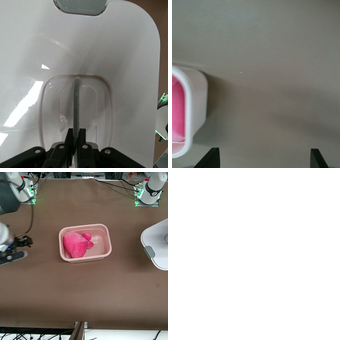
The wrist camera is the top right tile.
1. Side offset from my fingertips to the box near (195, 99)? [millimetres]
190 mm left, roughly.
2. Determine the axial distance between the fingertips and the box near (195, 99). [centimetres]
22.6 cm from the fingertips.
